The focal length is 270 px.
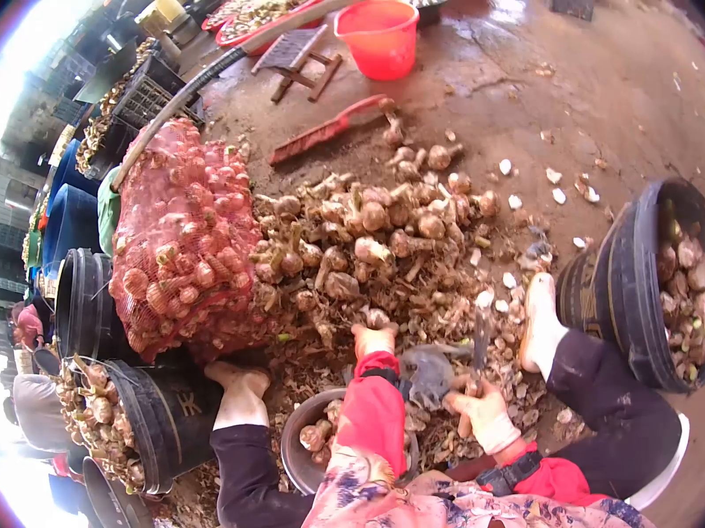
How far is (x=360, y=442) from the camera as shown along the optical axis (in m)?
0.321

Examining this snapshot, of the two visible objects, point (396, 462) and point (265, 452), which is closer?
point (396, 462)

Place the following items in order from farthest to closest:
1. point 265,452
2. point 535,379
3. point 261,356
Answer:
point 261,356 → point 535,379 → point 265,452

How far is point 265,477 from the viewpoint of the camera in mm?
404

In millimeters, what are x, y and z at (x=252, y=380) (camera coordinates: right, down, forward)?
(-269, 310, 648)

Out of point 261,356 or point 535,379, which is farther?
point 261,356

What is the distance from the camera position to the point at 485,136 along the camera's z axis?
69.3 centimetres

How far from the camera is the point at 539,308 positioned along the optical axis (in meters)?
0.503

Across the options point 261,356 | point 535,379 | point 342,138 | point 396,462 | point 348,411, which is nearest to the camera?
point 396,462

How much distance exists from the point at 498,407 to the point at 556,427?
0.419 meters

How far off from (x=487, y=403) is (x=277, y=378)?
57.8 centimetres

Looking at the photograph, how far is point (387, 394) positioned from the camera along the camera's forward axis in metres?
0.393

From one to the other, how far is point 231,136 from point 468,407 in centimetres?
125.6

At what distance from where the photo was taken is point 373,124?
0.793 metres

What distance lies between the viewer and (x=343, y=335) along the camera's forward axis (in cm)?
67.4

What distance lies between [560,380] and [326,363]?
21.67 inches

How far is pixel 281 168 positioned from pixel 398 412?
795 millimetres

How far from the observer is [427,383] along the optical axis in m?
0.543

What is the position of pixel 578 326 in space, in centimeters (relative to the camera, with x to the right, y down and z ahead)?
(45.2, 12.2, 39.8)

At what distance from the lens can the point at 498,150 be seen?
0.674 metres

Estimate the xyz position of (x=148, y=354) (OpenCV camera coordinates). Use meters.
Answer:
(-0.531, 0.228, 0.529)

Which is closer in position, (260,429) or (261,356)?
(260,429)

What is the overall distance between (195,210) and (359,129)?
0.552 metres
